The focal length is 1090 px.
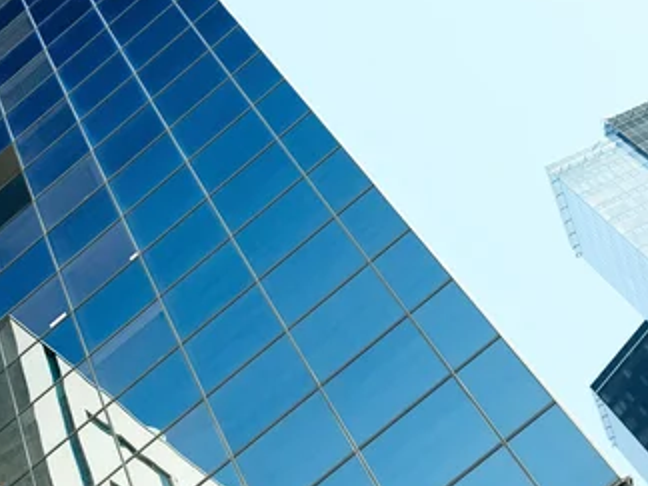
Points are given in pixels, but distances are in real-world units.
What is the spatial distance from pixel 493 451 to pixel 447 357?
211 cm

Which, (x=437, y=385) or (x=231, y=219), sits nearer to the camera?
(x=437, y=385)

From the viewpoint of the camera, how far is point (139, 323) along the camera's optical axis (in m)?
23.5

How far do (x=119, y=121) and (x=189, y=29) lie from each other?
3496 millimetres

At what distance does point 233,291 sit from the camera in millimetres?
22783

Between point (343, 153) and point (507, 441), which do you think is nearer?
point (507, 441)

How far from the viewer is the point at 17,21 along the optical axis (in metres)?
35.7

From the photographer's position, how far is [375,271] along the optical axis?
69.5 feet

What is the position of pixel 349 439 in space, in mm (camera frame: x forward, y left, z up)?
(19105, -441, -3457)

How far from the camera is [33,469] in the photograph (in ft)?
73.9

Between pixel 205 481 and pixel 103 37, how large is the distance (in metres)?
16.6

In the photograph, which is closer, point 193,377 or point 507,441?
point 507,441

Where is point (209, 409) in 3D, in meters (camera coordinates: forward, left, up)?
(20.98, 2.23, -3.21)

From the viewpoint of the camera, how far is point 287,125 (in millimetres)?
25247

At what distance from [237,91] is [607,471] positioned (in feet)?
46.7

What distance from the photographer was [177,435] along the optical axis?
2097 centimetres

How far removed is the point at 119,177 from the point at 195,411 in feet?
26.6

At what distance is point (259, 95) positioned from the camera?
26517mm

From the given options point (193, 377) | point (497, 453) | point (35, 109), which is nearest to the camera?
point (497, 453)

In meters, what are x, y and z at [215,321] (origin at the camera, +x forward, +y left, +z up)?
(22.47, 2.25, -1.61)

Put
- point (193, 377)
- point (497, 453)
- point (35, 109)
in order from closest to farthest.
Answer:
point (497, 453) → point (193, 377) → point (35, 109)

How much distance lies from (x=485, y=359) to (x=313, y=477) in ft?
12.0

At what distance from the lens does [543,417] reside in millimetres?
17735
